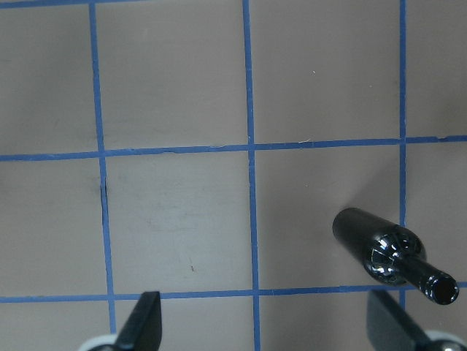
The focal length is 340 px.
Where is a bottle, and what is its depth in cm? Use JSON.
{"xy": [390, 251], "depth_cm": 37.5}
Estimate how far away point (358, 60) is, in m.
0.529
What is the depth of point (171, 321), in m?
0.563
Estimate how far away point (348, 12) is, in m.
0.523
